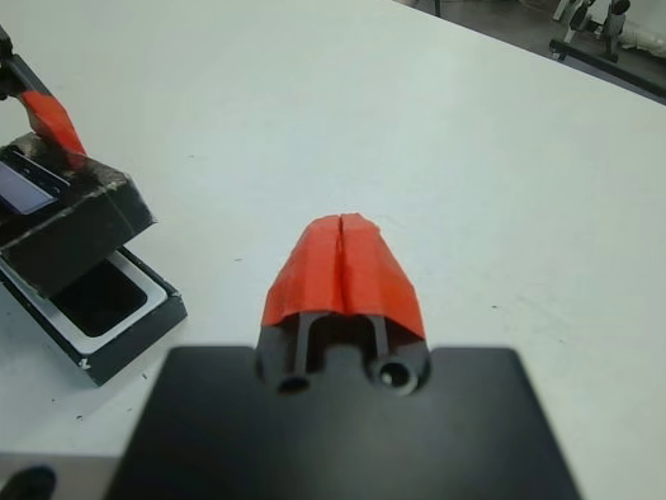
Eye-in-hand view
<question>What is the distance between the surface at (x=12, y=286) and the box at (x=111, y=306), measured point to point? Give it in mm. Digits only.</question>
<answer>49</answer>
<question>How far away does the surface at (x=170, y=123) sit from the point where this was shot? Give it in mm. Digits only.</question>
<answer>300</answer>
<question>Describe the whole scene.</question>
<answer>A gripper with red-covered fingertips points out over a pale tabletop. On the left, a second arm with a red tip is at a black box whose lid is raised above its base. Some dark equipment stands on the floor beyond the table.</answer>
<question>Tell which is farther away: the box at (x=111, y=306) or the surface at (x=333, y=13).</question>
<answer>surface at (x=333, y=13)</answer>
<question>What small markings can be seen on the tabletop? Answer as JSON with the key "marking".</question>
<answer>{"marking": "a few small dark specks"}</answer>
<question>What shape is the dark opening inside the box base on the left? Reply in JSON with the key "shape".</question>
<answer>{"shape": "rectangle with rounded corners"}</answer>
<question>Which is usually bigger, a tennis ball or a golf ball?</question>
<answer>A tennis ball is usually bigger than a golf ball.</answer>
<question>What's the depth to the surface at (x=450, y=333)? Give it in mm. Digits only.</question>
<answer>198</answer>
